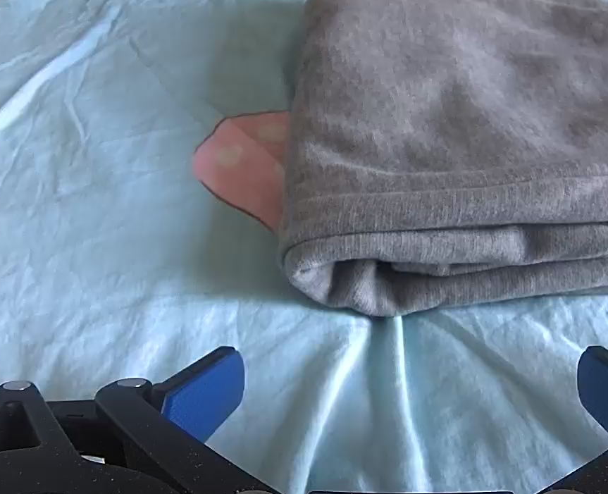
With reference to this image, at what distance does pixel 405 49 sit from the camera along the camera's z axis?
0.256m

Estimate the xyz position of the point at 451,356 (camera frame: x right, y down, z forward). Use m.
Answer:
(0.056, 0.043, 0.196)

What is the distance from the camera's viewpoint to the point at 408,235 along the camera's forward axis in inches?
7.33

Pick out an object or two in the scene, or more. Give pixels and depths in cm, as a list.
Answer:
- bed sheet (55, 215): 25.2 cm

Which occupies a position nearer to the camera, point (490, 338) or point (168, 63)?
point (490, 338)

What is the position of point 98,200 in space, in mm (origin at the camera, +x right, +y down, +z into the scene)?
(-107, -22, 258)

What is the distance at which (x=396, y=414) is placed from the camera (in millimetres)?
181

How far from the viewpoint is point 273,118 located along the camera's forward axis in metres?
0.297

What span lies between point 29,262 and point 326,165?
0.151 meters

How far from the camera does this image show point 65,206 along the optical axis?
256mm

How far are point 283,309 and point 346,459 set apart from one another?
6.7cm

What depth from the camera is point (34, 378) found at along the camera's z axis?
192 millimetres

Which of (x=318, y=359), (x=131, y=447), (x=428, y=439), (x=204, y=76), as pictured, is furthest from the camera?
(x=204, y=76)

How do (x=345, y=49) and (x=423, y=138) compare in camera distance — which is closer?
(x=423, y=138)

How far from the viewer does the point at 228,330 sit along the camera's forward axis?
207 mm

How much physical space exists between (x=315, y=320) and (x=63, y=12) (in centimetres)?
41.7

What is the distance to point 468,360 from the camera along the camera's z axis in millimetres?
193

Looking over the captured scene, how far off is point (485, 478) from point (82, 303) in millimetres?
175
